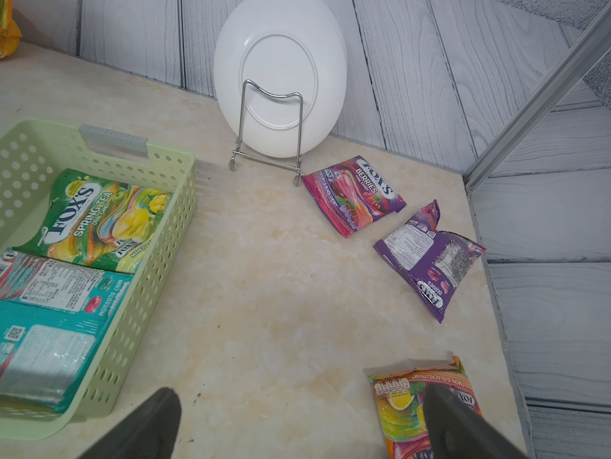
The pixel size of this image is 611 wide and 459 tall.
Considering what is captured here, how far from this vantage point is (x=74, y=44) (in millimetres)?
580

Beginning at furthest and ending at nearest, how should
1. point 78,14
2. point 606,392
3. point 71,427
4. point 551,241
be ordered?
1. point 78,14
2. point 551,241
3. point 606,392
4. point 71,427

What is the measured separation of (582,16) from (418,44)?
0.734 ft

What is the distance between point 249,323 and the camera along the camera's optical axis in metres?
0.310

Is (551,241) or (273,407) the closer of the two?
(273,407)

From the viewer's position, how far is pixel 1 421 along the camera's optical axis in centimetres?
16.2

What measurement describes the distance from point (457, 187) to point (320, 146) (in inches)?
11.85

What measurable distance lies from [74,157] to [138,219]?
0.120m

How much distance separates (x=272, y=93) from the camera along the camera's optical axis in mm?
383

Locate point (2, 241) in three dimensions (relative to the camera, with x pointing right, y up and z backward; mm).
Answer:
(-350, -13, -293)

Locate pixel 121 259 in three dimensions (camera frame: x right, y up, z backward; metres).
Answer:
(-0.215, -0.033, -0.297)

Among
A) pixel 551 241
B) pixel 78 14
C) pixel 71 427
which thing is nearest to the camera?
pixel 71 427

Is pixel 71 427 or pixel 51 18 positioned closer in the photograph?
pixel 71 427

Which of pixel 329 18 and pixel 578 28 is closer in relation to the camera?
pixel 329 18

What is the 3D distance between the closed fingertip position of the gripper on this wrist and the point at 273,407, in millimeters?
216

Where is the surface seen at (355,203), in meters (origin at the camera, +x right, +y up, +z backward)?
(0.084, 0.038, -0.433)

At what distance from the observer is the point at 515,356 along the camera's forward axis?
37.9cm

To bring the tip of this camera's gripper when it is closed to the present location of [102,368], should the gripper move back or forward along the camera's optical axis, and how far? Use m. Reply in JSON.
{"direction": "forward", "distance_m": 0.111}

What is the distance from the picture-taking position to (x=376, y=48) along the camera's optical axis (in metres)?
0.472

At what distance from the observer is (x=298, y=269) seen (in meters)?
0.365

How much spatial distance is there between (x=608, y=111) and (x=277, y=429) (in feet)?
1.995

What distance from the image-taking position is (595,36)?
39.4cm

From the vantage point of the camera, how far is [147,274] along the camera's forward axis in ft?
0.836

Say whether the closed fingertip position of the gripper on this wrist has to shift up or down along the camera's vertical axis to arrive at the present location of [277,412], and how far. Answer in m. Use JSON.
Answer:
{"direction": "down", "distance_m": 0.127}

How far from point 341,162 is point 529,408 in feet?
1.449

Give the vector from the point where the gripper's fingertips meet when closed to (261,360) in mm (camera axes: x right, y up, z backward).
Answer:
(-51, -86, -198)

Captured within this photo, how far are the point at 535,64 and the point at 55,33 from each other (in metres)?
0.936
